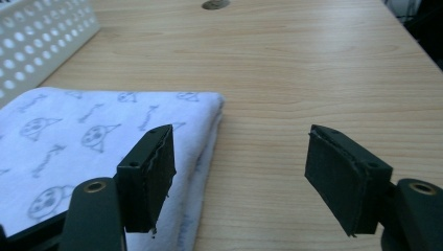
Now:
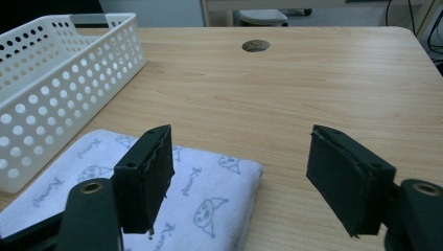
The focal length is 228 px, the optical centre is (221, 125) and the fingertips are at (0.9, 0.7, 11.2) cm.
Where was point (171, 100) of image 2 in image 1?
[129, 59]
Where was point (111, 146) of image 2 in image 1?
[59, 99]
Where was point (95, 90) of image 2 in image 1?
[39, 51]
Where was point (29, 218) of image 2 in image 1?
out of view
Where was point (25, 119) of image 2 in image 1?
out of view
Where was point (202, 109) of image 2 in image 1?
[161, 62]
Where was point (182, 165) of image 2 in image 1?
[139, 105]
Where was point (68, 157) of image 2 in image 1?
[7, 112]
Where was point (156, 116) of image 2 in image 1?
[113, 74]
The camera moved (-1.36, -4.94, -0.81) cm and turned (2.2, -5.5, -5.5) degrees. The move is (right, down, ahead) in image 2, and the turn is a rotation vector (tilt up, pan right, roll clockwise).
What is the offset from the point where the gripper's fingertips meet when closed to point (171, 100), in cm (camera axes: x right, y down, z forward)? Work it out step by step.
Same point in image 1: (129, 59)
Lens distortion: small
Corrected for the turn = (129, 59) rotated by (-2.2, 5.5, 5.5) degrees = (160, 63)
Parallax in y = 63 - 100 = -37 px
Pixels from centre = 63 - 125 = -62 px
Depth = (focal length · move down - pixels from centre · move ahead) / parallax = (228 · (-4.94) - (-62) · (-0.81)) / (-37) = (-1126.32 - 50.22) / (-37) = -1176.54 / (-37) = 31.8 cm
Right of the camera = (x - centre x) · depth / focal length = (171 - 221) · 31.8 / 228 = -7.0 cm
Down from the camera = (y - centre y) · depth / focal length = (100 - 125) · 31.8 / 228 = -3.5 cm
From the fingertips = (right, down, depth) - fingertips = (-7.0, -3.5, 31.8) - (0.9, 0.7, 11.2) = (-7.9, -4.2, 20.6) cm
Is that point where the fingertips would close? no
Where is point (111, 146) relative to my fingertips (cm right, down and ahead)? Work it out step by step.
Same point in image 1: (59, 99)
Lens distortion: small
Corrected for the turn = (59, 99) rotated by (-2.2, 5.5, 5.5) degrees = (93, 96)
Parallax in y = 96 - 146 = -50 px
Pixels from centre = 96 - 125 = -29 px
Depth = (focal length · move down - pixels from centre · move ahead) / parallax = (228 · (-4.94) - (-29) · (-0.81)) / (-50) = (-1126.32 - 23.49) / (-50) = -1149.81 / (-50) = 23.0 cm
Right of the camera = (x - centre x) · depth / focal length = (111 - 221) · 23.0 / 228 = -11.1 cm
Down from the camera = (y - centre y) · depth / focal length = (146 - 125) · 23.0 / 228 = 2.1 cm
From the fingertips = (right, down, depth) - fingertips = (-11.1, 2.1, 23.0) - (0.9, 0.7, 11.2) = (-12.0, 1.4, 11.8) cm
Is that point where the fingertips would close? no
